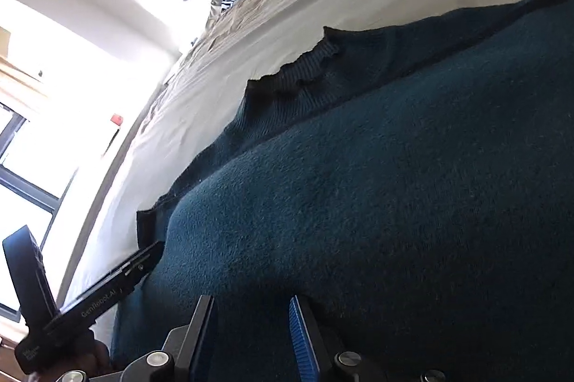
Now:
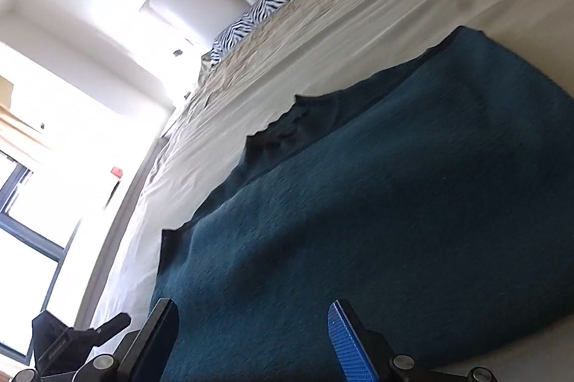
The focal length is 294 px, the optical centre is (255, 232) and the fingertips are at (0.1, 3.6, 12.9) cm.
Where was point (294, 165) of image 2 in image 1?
[319, 131]
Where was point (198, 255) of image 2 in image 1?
[173, 249]
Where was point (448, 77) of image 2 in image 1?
out of view
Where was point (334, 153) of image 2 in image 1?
[387, 121]
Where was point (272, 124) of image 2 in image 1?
[287, 67]
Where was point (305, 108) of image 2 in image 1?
[338, 46]
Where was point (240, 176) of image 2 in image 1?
[235, 136]
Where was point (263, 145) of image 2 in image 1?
[272, 95]
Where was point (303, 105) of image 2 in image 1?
[336, 42]
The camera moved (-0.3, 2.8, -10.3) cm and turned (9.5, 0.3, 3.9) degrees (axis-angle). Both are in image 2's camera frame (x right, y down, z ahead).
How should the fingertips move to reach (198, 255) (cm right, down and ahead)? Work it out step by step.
In image 1: (173, 249)
Lens distortion: small
With the camera's turn undone = (173, 249) rotated by (-9.5, -0.3, -3.9) degrees = (172, 305)
Parallax in y = 305 - 255 = 50 px
Pixels from centre = 305 - 232 = 73 px
Depth = (focal length * move down - pixels from centre * move ahead) / parallax = (294 * 2.8 - 73 * (-10.3)) / 50 = (823.2 - (-751.9)) / 50 = 1575.1 / 50 = 31.5 cm
Right of the camera = (x - centre x) * depth / focal length = (198 - 255) * 31.5 / 294 = -6.1 cm
Down from the camera = (y - centre y) * depth / focal length = (255 - 232) * 31.5 / 294 = 2.5 cm
From the fingertips = (right, down, depth) - fingertips = (-6.1, 2.5, 31.5) - (0.1, 3.6, 12.9) = (-6.2, -1.1, 18.6) cm
Would closing now pinch that exact spot? no
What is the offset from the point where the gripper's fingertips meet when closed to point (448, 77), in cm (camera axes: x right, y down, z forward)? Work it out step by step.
In image 1: out of view, so can't triangulate
Depth ≈ 16.1 cm
Right of the camera ≈ 14.4 cm
Down from the camera ≈ -11.6 cm
From the fingertips = (right, down, depth) - fingertips = (14.4, -11.6, 16.1) - (0.1, 3.6, 12.9) = (14.3, -15.2, 3.2) cm
Would closing now pinch that exact spot? no
